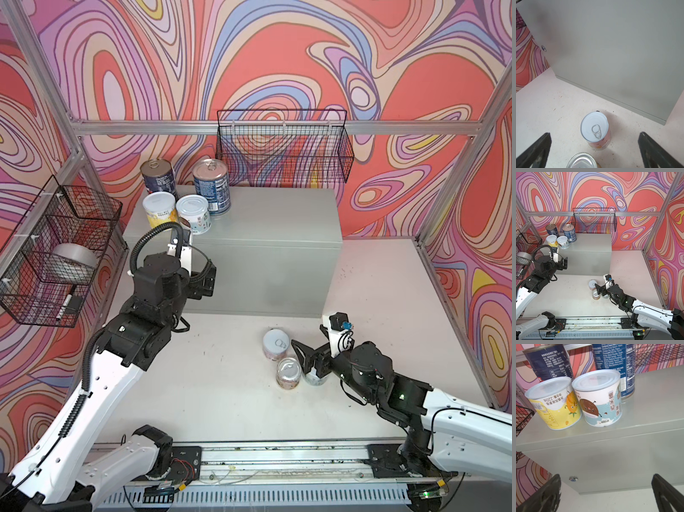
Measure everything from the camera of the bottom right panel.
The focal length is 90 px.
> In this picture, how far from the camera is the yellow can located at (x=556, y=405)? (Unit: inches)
5.7 inches or so.
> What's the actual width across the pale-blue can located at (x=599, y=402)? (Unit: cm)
Something like 6.4 centimetres.
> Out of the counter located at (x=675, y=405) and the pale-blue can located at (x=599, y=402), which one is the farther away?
I think the counter.
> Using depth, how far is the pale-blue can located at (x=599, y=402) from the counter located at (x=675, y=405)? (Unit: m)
That's roughly 0.136 metres.
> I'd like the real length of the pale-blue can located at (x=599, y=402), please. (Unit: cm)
Best guess, 9.3 centimetres.
